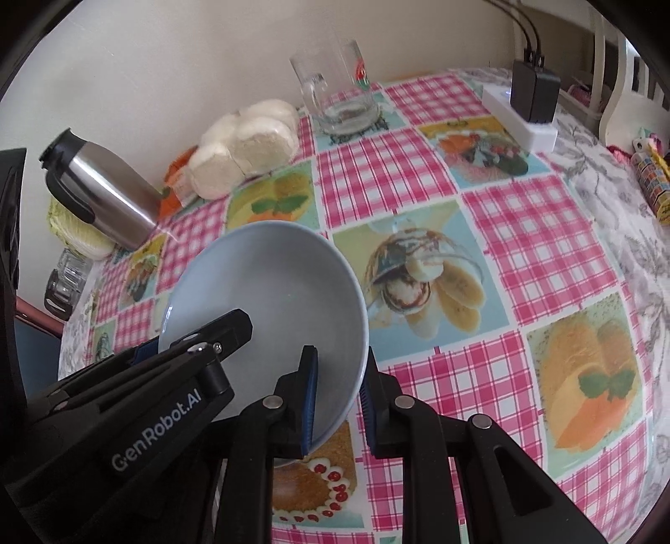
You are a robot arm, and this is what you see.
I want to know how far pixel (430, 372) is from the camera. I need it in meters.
Roughly 0.155 m.

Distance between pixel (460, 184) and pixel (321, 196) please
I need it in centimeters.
My estimate is 13.5 cm.

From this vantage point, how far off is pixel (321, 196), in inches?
It's about 9.6 in away.

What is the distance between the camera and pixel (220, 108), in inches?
Roughly 14.3 in.

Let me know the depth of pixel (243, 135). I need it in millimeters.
It's 239 mm away.

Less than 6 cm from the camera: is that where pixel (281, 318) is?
No.

